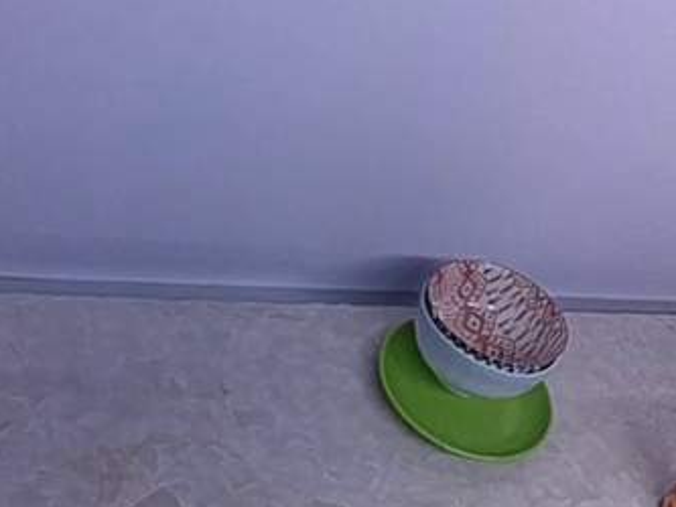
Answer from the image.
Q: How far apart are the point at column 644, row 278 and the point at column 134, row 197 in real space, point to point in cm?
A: 57.0
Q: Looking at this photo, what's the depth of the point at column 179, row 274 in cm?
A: 59.1
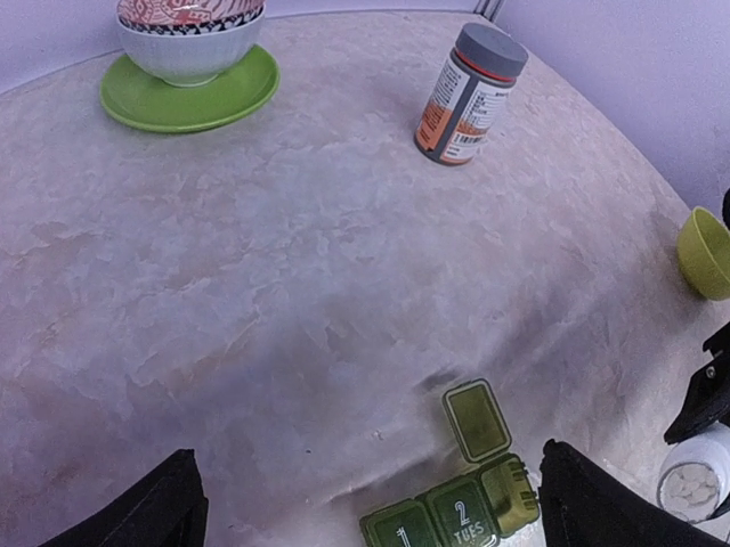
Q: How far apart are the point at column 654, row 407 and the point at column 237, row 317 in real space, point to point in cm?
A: 30.8
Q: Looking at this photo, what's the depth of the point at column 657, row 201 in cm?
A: 41.3
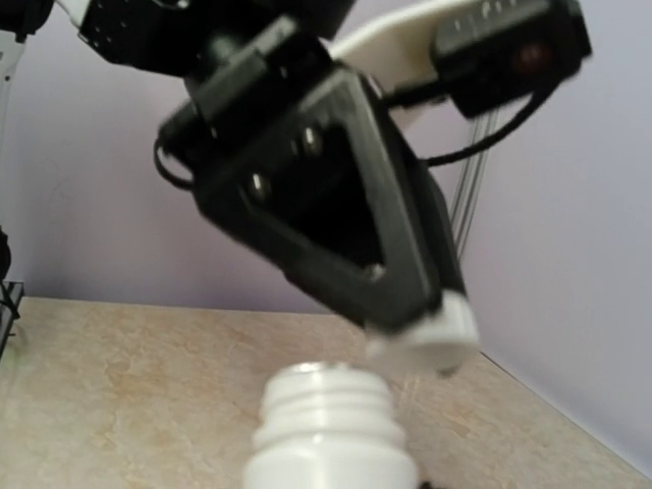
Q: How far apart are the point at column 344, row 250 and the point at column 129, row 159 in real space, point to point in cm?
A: 62.1
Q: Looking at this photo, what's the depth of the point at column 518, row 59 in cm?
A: 16.7
